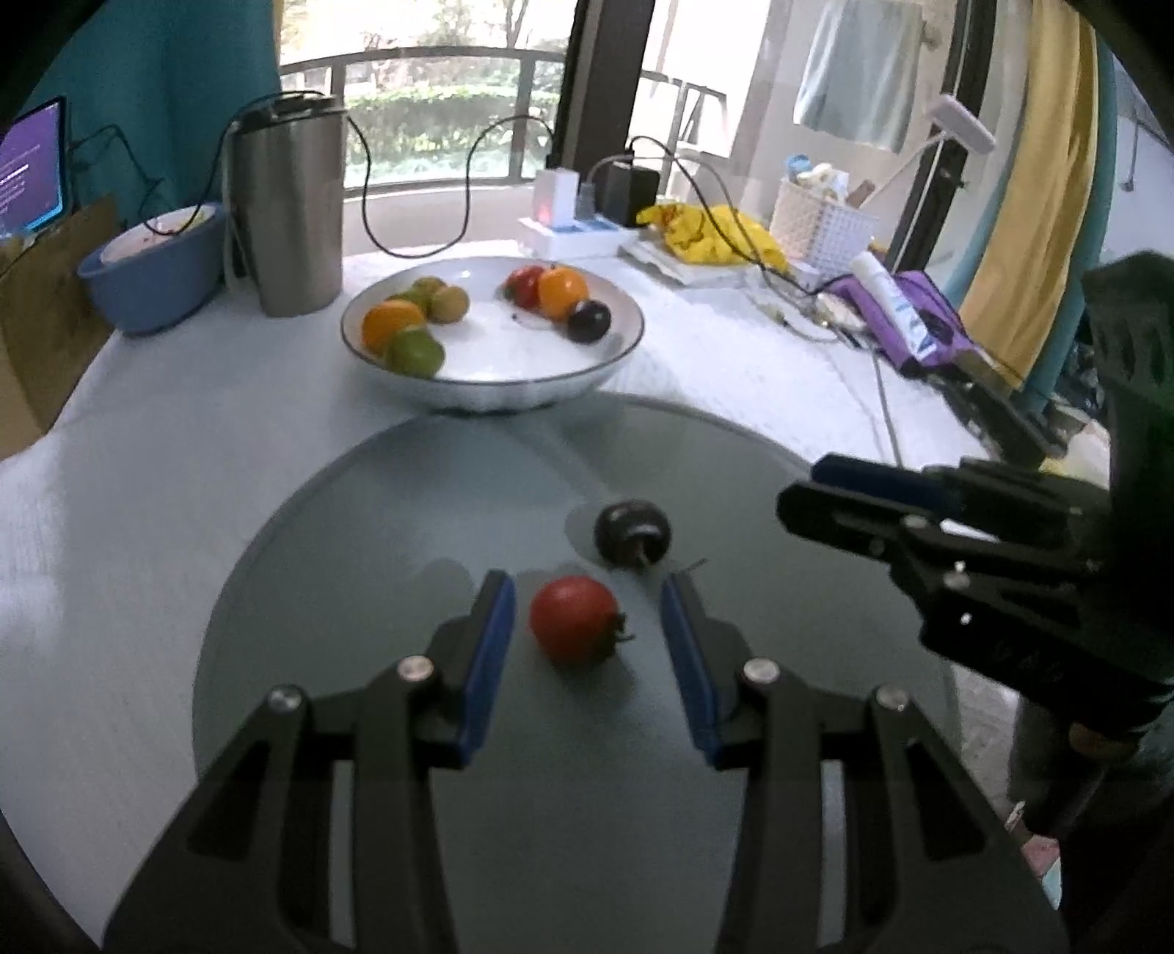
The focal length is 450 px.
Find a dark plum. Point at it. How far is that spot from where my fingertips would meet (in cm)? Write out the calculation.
Where the fingertips would meet: at (581, 592), depth ~ 13.1 cm
Dark plum: at (632, 531), depth ~ 15.5 cm
Ahead = object depth - fingertip depth = 15.5 - 13.1 = 2.4 cm
Right of the fingertips ~ 1.8 cm
Down from the fingertips ~ -1.5 cm
Total distance = sqrt(ahead**2 + right**2 + down**2) = sqrt(2.4**2 + 1.8**2 + (-1.5)**2) = 3.4 cm
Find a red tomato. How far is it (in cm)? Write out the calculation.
Location: (574, 618)
Edge pixels: (535, 640), (617, 601)
Size in pixels = sqrt((617 - 535)**2 + (640 - 601)**2) = 91 px
True size ~ 2.8 cm
Depth = focal length * true size / size in pixels = 450 * 2.8 / 91 = 13.8 cm
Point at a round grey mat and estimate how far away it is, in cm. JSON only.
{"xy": [382, 573], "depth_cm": 15.1}
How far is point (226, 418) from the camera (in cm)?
19.0
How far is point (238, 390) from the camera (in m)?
0.207
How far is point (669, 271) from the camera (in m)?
0.369
